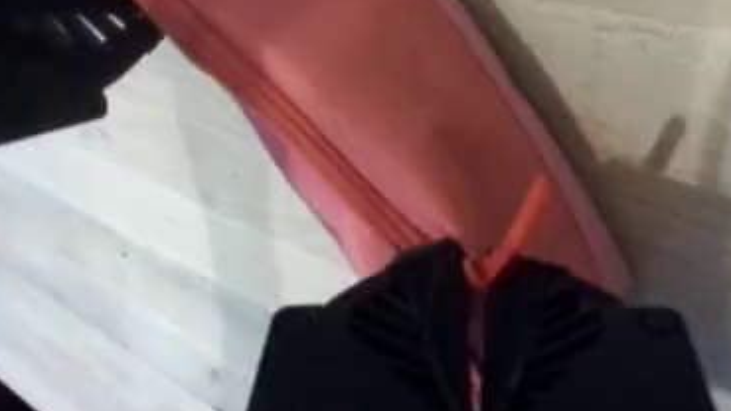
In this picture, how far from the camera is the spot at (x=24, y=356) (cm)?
65.9 cm
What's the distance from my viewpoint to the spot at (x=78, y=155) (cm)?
50.2 cm
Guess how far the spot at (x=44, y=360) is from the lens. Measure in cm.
63.1 cm
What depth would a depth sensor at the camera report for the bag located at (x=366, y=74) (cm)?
21.4 cm
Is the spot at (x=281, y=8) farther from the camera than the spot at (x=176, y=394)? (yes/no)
No
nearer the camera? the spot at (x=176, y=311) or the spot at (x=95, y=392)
The spot at (x=176, y=311)
